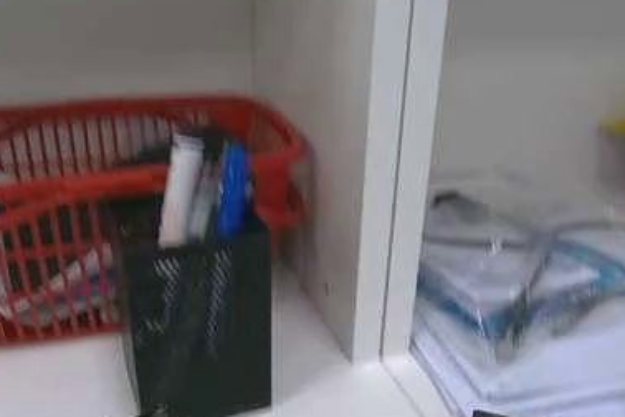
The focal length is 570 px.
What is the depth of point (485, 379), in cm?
31.7
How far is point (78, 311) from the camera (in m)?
0.358
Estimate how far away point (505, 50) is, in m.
0.573
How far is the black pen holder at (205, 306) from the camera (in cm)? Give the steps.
True size ≈ 7.3 cm
Edge pixels: (121, 317), (270, 299)
Apparent size = √((270 - 121)² + (317 - 299)²) = 150 px
Depth = focal length · true size / apparent size = 570 · 7.3 / 150 = 27.7 cm
